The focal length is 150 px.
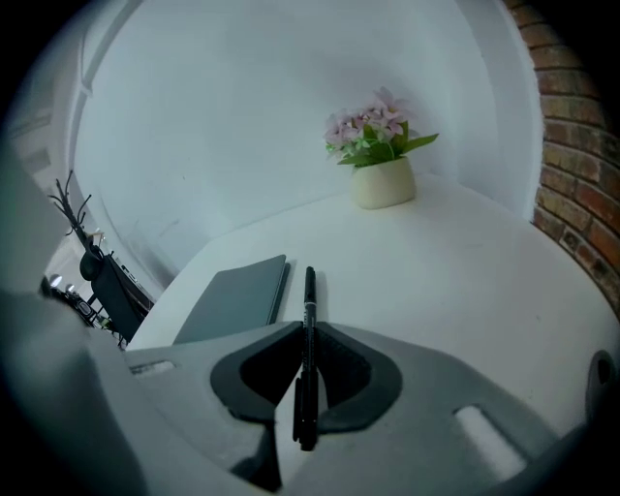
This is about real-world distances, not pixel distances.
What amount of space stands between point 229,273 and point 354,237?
215 millimetres

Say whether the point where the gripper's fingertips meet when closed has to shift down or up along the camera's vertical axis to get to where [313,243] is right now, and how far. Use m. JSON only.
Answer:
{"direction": "up", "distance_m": 0.058}

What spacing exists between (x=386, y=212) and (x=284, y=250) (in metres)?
0.189

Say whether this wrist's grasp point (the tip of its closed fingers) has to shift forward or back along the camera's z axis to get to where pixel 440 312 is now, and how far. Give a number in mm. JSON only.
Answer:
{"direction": "back", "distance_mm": 20}

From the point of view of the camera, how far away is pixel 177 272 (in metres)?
0.697

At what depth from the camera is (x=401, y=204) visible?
0.234 meters

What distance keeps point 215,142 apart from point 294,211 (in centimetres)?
32.7

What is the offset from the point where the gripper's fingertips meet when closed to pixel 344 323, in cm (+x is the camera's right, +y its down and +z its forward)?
(3.5, 1.2, 0.8)

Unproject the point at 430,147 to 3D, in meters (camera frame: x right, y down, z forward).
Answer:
(0.322, -0.268, 0.281)

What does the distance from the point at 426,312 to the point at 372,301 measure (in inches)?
1.83

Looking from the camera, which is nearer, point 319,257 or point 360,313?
point 360,313

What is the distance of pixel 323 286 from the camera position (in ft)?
0.511

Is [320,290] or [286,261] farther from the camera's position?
[286,261]

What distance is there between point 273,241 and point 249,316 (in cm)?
17.2

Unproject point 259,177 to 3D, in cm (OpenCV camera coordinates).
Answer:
(-15.3, -20.3, 39.1)

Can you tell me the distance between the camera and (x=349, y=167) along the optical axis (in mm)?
354

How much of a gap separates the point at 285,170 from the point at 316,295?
0.361 metres

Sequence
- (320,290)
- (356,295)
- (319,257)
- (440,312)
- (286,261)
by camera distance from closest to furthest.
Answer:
(440,312) → (356,295) → (320,290) → (319,257) → (286,261)

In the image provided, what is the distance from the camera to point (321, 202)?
379 mm

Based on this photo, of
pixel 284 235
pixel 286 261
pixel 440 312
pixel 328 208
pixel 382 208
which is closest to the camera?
pixel 440 312

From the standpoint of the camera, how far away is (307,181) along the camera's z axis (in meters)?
0.387

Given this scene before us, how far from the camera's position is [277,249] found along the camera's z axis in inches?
10.23

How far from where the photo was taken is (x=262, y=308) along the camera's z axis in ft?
0.480

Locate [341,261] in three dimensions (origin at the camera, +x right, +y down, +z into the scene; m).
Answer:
(0.038, 0.018, 0.178)

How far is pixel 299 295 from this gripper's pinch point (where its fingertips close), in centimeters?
5.1

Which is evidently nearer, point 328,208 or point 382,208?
point 382,208

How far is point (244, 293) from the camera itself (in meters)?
0.177
